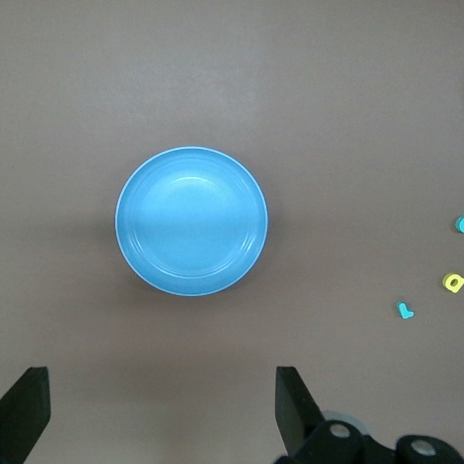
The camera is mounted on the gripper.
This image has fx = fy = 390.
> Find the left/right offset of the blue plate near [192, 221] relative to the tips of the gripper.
right 0.6 inches
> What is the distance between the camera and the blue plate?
around 20.5 inches
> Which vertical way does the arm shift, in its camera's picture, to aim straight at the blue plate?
up
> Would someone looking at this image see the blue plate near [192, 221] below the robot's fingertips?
no
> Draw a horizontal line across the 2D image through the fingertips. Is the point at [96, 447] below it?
yes
